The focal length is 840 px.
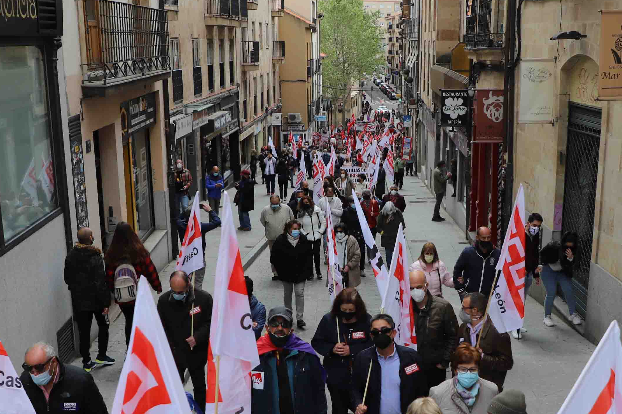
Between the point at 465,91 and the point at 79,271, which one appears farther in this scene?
the point at 465,91

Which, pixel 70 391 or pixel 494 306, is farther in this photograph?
pixel 494 306

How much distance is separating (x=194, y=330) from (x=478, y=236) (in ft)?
12.6

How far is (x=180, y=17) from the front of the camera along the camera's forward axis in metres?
24.2

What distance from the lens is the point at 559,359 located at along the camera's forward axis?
1102 centimetres

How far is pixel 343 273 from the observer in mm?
13723

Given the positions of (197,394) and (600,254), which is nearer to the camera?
(197,394)

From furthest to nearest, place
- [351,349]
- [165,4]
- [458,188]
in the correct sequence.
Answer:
[458,188]
[165,4]
[351,349]

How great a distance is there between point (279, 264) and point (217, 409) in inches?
278

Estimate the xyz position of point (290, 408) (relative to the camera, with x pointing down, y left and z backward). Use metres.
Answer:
(1.54, 0.15, -6.31)

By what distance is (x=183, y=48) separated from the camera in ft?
80.4

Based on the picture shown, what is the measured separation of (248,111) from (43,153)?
29383 millimetres

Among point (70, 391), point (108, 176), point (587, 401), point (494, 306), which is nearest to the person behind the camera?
point (587, 401)

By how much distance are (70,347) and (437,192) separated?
1643cm

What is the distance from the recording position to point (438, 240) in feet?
72.1

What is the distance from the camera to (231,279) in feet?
18.9

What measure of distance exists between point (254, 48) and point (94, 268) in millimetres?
30112

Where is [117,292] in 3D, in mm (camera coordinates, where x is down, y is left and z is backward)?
(1079, 2423, -10589)

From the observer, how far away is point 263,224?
15636 millimetres

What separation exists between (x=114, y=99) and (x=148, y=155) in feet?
13.3

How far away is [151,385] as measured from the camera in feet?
13.3

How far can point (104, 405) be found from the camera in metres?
6.43

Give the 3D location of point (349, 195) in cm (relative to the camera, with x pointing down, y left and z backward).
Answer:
(-25, -89, -1916)
